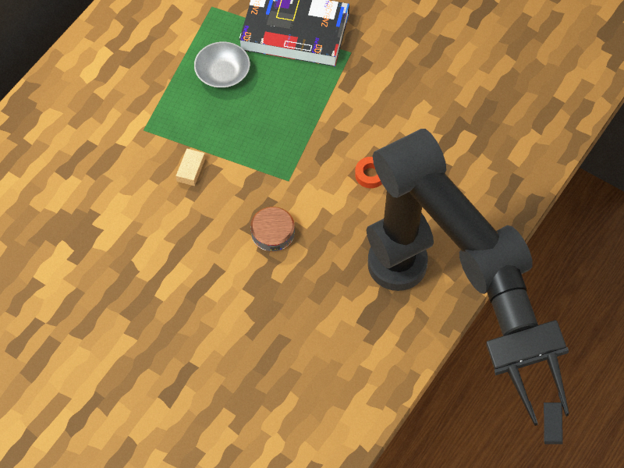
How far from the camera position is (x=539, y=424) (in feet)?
12.171

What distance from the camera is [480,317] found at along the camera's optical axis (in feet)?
12.641

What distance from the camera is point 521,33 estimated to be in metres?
3.170

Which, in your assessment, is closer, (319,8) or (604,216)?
(319,8)

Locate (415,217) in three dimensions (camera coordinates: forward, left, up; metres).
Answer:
(2.681, -0.184, 0.030)

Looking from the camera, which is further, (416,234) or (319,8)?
(319,8)

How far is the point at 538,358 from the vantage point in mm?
2527

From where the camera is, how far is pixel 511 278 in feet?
8.400

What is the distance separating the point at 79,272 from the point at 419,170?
754 millimetres

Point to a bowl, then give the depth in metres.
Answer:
[221,65], 3.131 metres

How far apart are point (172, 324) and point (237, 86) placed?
0.554 metres

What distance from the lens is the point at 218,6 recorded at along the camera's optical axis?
3211 millimetres

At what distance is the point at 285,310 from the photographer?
112.65 inches

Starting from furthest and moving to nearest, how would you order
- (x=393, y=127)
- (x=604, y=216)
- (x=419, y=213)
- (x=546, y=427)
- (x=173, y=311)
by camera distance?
1. (x=604, y=216)
2. (x=393, y=127)
3. (x=173, y=311)
4. (x=419, y=213)
5. (x=546, y=427)

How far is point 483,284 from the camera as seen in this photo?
2580 mm

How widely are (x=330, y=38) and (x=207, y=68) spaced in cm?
26.1

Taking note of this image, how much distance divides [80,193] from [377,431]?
0.767 m

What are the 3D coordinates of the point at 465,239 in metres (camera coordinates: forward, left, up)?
(2.568, -0.261, -0.009)
